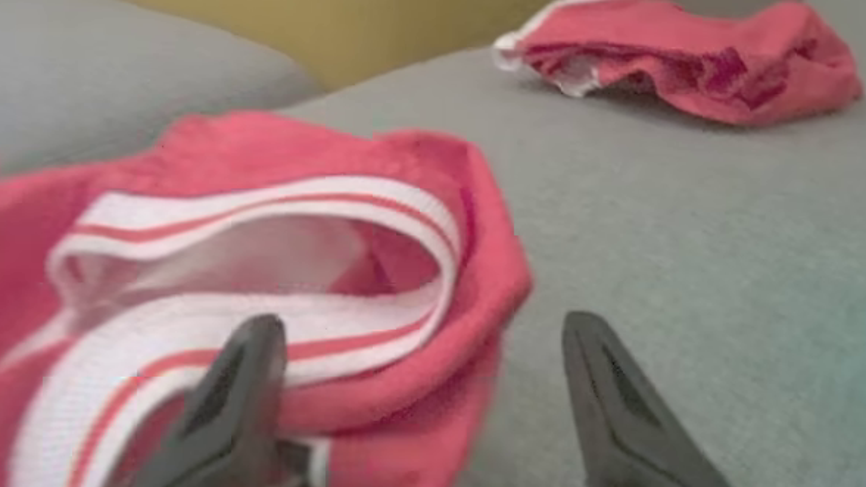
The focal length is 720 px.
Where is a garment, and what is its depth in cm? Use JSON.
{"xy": [750, 72], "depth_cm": 34.0}
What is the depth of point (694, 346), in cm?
20.9
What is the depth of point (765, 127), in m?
0.362
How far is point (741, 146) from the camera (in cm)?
34.0
